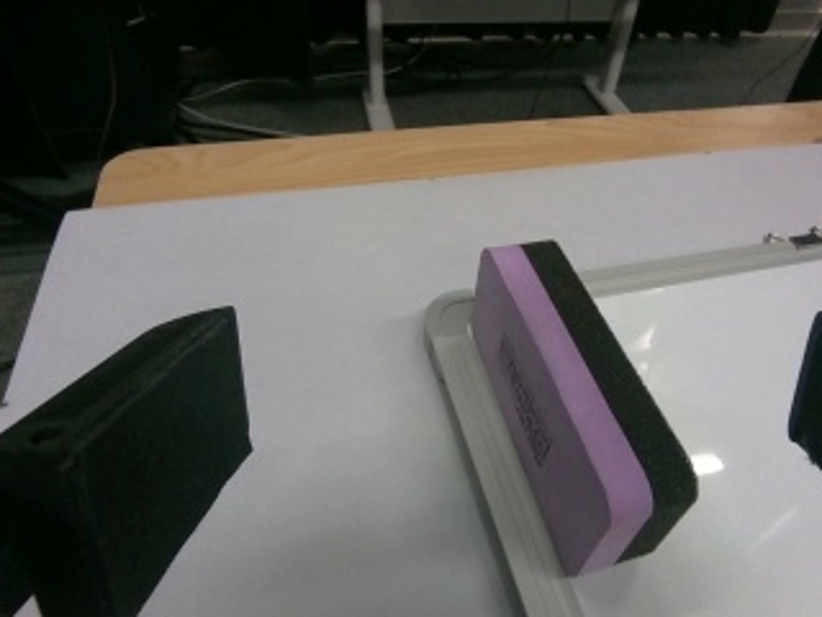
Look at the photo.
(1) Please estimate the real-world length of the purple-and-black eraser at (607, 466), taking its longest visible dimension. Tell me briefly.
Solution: The object referred to as the purple-and-black eraser at (607, 466) is roughly 11.0 cm long.
